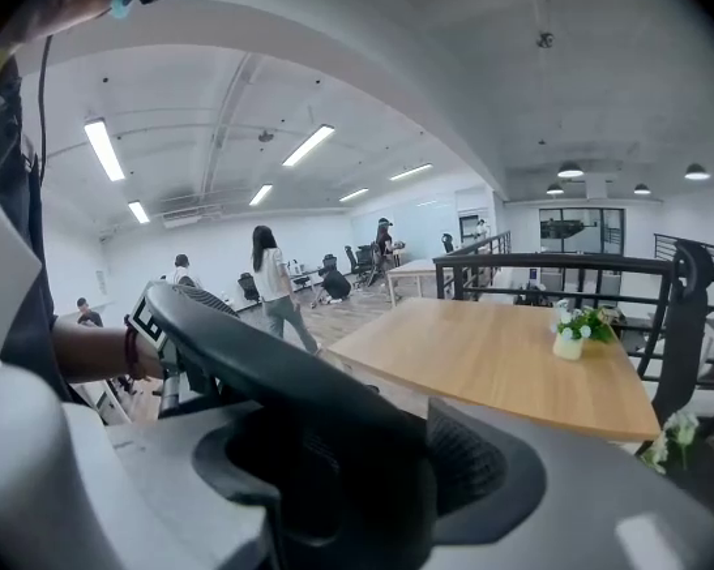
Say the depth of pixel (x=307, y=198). Estimated at 6.5 m.
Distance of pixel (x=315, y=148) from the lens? Somewhere near 4.1 m.
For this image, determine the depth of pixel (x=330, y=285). Somewhere near 4.5 m.
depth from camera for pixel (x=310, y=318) 3.8 m, roughly.
